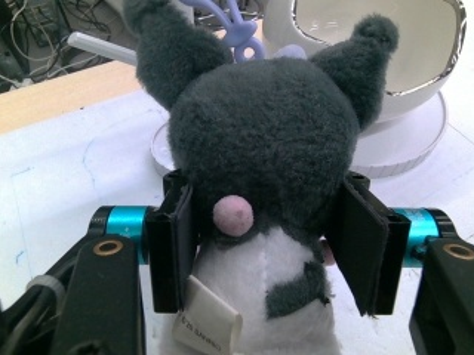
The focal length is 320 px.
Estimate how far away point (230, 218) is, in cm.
8.0
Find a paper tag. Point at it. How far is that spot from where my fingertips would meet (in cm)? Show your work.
Where the fingertips would meet: pixel (258, 198), depth ≈ 11.4 cm
Paper tag: pixel (208, 323), depth ≈ 7.7 cm
Forward = object depth - fingertip depth = 7.7 - 11.4 = -3.7 cm
Right of the fingertips ≈ -1.5 cm
Down from the fingertips ≈ 2.8 cm
Straight-line distance = √(forward² + right² + down²) = √((-3.7)² + (-1.5)² + 2.8²) = 4.9 cm
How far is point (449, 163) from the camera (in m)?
0.251
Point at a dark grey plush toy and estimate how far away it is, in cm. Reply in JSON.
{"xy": [271, 116], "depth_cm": 8.2}
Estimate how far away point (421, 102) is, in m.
0.216
